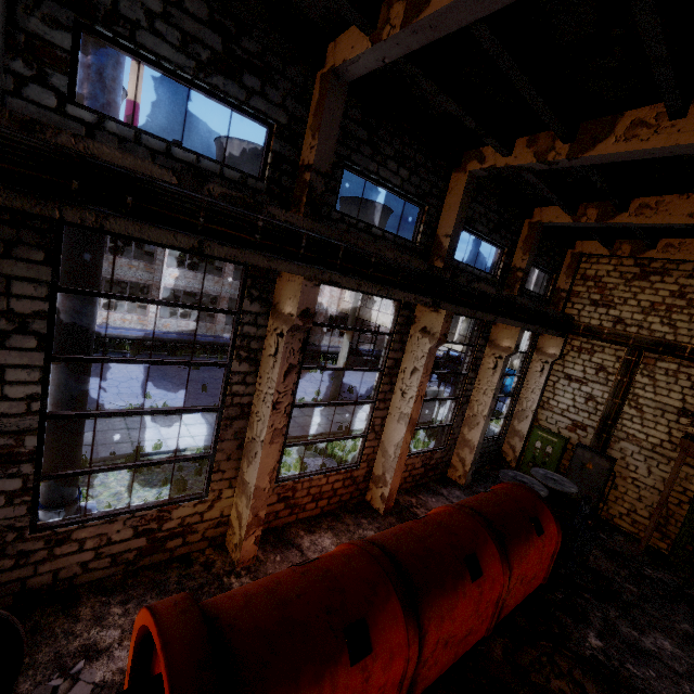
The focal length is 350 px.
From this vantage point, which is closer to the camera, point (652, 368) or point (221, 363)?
point (221, 363)

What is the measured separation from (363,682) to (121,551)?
16.6ft

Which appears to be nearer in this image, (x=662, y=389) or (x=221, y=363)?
(x=221, y=363)

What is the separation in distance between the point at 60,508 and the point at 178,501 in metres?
2.10

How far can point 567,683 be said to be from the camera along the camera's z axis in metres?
6.72

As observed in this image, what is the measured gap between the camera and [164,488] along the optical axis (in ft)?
33.4

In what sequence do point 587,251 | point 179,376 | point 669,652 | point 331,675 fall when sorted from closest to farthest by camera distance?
point 331,675
point 669,652
point 587,251
point 179,376

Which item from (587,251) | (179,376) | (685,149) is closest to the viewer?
(685,149)

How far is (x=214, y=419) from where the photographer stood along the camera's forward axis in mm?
15242

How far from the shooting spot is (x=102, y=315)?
71.4ft

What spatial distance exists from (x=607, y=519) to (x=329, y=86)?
56.8 ft

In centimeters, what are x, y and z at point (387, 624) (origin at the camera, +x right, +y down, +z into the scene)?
(60, 409, 512)

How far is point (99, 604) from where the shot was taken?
244 inches

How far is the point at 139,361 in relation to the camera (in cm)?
603

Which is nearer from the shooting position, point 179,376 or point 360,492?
point 360,492

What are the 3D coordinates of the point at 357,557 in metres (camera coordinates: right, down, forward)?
(0.17, 3.55, 5.84)

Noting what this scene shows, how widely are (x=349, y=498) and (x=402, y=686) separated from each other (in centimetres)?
541

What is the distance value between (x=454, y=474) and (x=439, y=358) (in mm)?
21558

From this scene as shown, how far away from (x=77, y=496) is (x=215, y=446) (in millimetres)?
2873

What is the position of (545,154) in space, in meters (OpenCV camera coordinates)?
(4.35, -4.21, 7.59)

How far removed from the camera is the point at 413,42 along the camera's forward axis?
5051 millimetres

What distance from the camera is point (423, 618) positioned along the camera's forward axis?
5539 millimetres

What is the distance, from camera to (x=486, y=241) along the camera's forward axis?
11.4 m
